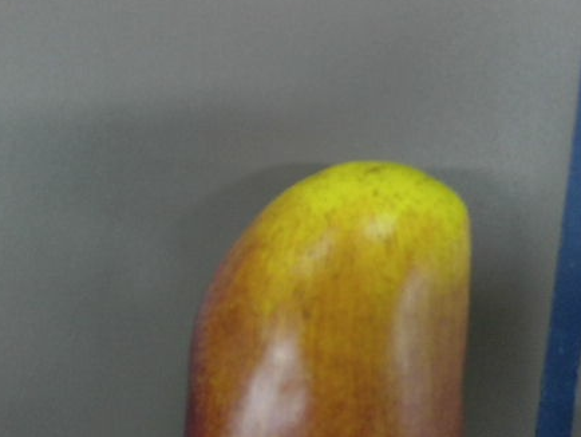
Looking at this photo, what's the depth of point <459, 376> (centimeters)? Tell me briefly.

Seen from the camera, point <459, 376> lies at a depth of 12.3 centimeters.

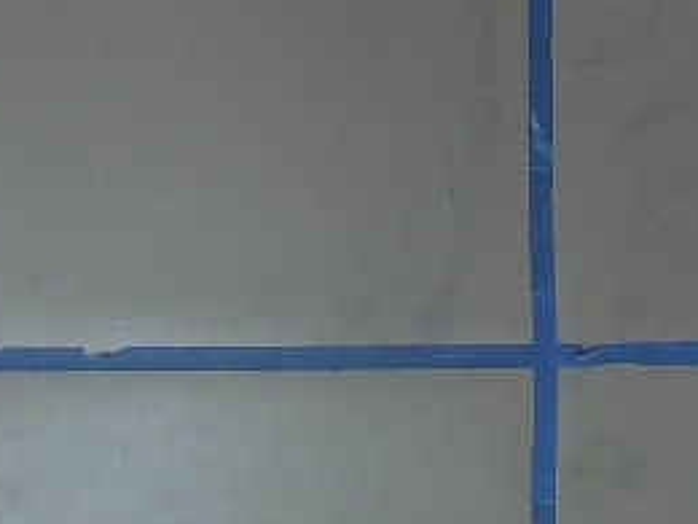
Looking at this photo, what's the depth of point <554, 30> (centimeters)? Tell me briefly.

Seen from the camera, point <554, 30> lies at a depth of 50.0 centimeters.

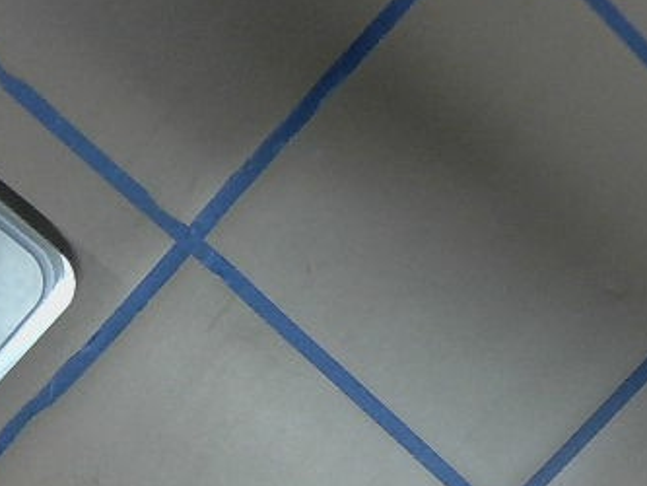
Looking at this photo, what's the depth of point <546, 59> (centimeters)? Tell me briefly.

Seen from the camera, point <546, 59> lies at a depth of 47.5 centimeters.

